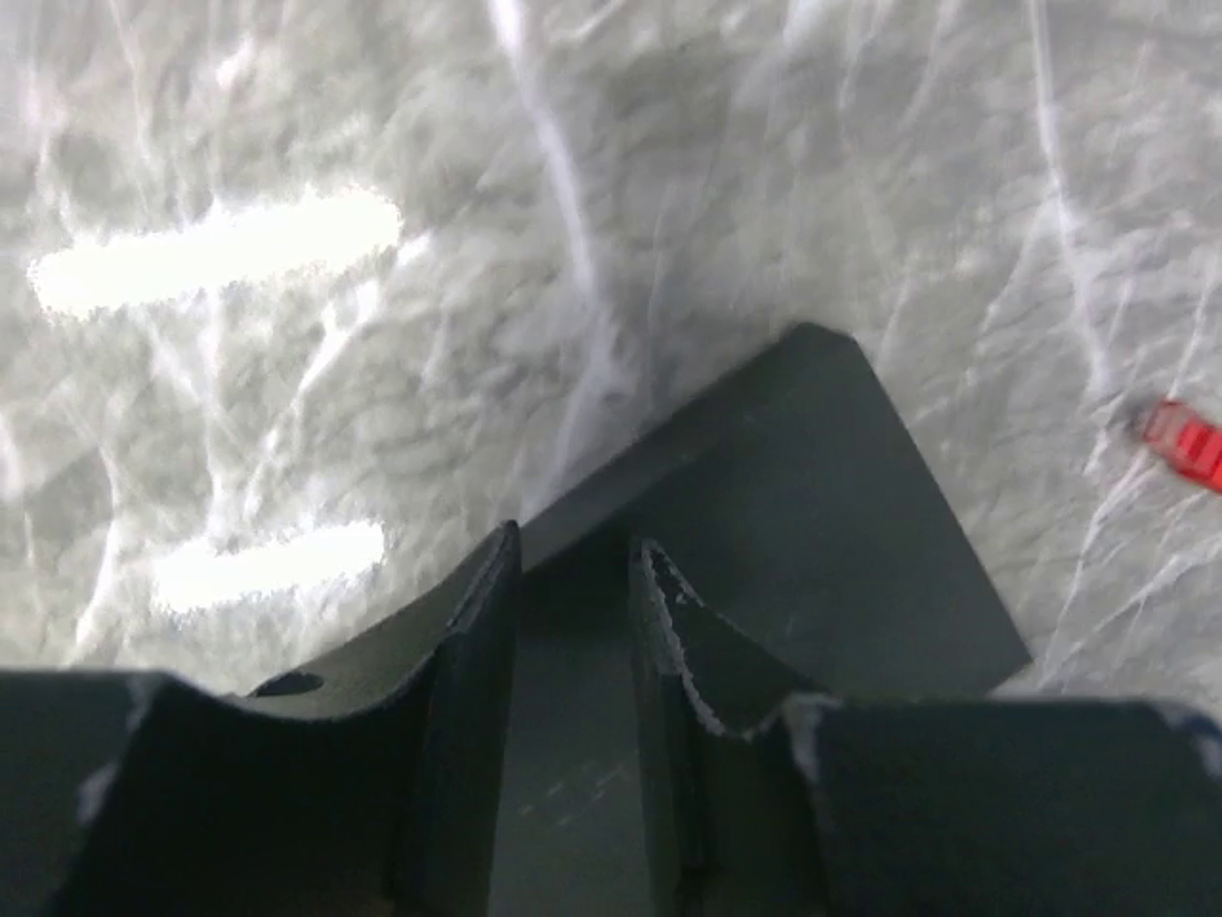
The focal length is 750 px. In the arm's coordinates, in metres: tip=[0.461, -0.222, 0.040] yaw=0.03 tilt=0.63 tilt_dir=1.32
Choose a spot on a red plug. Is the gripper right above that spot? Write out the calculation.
Red plug: at (1169, 428)
Spot straight below the gripper: (574, 542)
Offset right in the picture ≈ 0.162 m
Offset up in the picture ≈ 0.015 m
Picture right, in the arm's axes = (cos(yaw), sin(yaw)) = (cos(0.03), sin(0.03)) = (1.000, 0.030)
Picture up, in the arm's axes = (-sin(yaw), cos(yaw)) = (-0.030, 1.000)
Move = offset right * picture right + offset up * picture up = 0.162 * (1.000, 0.030) + 0.015 * (-0.030, 1.000) = (0.162, 0.020) m
Target = tip + move = (0.461, -0.222) + (0.162, 0.020) = (0.623, -0.202) m
Length of the move = sqrt(0.162^2 + 0.020^2) = 0.163 m
Lined up (within 0.02 m)? 0.163 >= 0.02, so no
